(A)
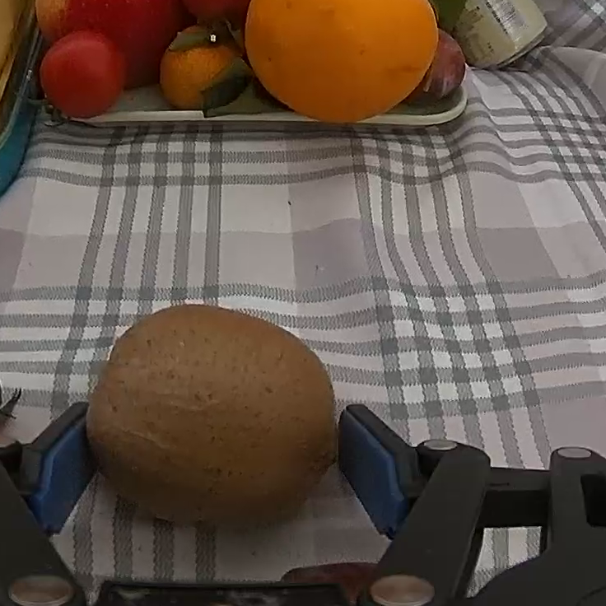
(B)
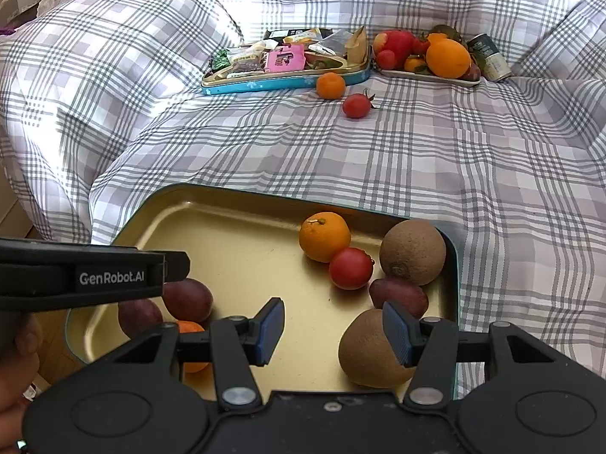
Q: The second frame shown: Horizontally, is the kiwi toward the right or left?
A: Right
